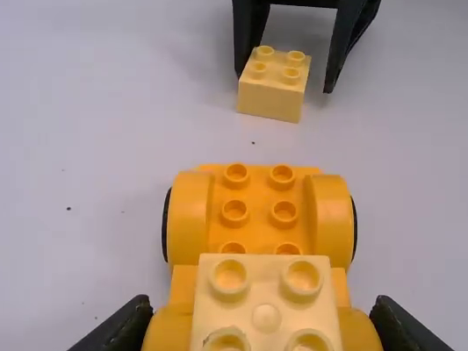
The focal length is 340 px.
In the direction the gripper is pointing, how far off is the car at (259, 202)?
a) 5.7 cm
b) 3.4 cm
Answer: b
Before approaching the car at (259, 202), how far must I move horizontally and vertically to be lined up?
Answer: Right by 0.1 cm; up by 1.8 cm.
